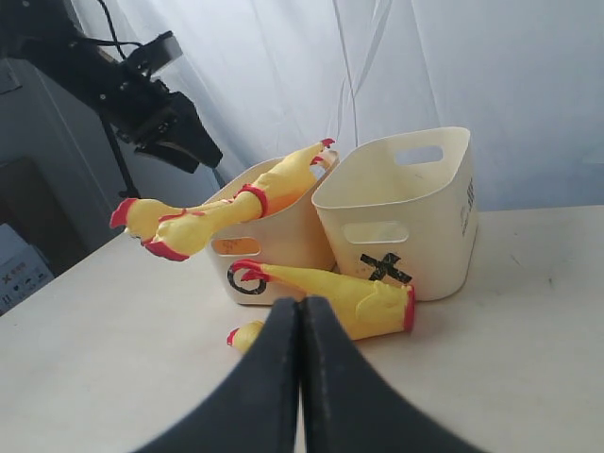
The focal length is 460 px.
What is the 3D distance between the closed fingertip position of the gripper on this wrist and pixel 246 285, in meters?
0.542

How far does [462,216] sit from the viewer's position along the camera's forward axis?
1.865 ft

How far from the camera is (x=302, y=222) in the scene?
60.6 cm

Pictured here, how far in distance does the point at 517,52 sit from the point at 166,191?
3.696 feet

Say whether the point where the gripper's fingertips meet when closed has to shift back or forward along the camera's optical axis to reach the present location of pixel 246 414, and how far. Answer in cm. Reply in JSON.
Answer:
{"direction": "back", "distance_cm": 5.2}

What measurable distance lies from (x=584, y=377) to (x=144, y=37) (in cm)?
107.1

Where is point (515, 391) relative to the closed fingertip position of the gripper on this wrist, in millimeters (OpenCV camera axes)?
(189, 129, 295)

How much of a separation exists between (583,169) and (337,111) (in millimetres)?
430

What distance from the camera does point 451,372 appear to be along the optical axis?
17.94 inches

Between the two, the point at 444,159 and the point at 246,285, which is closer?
the point at 246,285

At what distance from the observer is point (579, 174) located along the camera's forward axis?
29.54 inches

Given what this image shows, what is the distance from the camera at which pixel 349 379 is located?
78 millimetres

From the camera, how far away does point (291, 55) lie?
90.2 centimetres

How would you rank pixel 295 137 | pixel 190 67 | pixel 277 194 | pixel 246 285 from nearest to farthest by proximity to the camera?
pixel 277 194 < pixel 246 285 < pixel 295 137 < pixel 190 67

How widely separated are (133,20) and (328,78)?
20.57 inches

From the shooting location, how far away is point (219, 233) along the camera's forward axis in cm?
61.5

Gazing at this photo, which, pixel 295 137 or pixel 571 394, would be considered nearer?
pixel 571 394

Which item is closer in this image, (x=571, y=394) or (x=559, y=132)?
(x=571, y=394)

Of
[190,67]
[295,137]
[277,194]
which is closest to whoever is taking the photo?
[277,194]

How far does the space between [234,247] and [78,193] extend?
1.515 meters

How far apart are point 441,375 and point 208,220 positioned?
0.952 ft

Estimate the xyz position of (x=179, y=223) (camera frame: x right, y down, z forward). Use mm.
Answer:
(-130, 18, 500)

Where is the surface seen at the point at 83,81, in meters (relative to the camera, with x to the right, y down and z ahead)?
(-0.203, -0.117, 0.438)

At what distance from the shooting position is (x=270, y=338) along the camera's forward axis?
0.306ft

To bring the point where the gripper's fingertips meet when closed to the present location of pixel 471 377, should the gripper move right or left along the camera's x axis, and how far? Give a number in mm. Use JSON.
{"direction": "right", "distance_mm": 160}

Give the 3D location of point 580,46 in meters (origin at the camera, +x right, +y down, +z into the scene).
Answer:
(0.398, -0.227, 0.666)

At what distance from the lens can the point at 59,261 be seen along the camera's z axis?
1.888m
